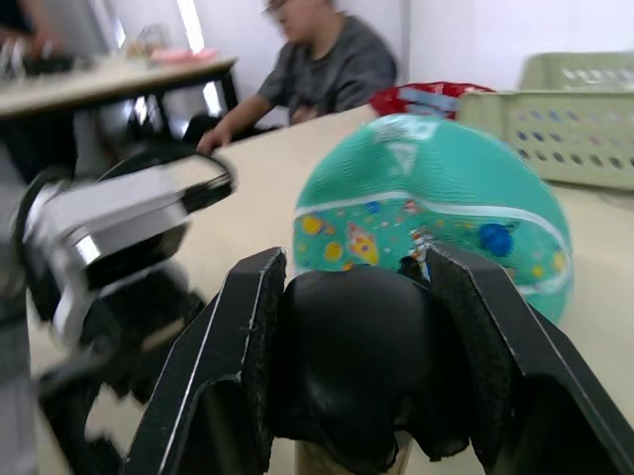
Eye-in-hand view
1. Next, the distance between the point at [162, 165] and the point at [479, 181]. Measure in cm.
16.6 centimetres
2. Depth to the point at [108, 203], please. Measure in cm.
It's roughly 15.0 centimetres from the lens.
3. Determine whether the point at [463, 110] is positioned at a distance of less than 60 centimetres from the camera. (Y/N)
Y
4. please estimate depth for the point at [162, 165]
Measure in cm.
Depth: 18.1 centimetres.
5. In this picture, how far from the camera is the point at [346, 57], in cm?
That's 104.2 centimetres.
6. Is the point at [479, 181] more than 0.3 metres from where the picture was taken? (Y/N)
N
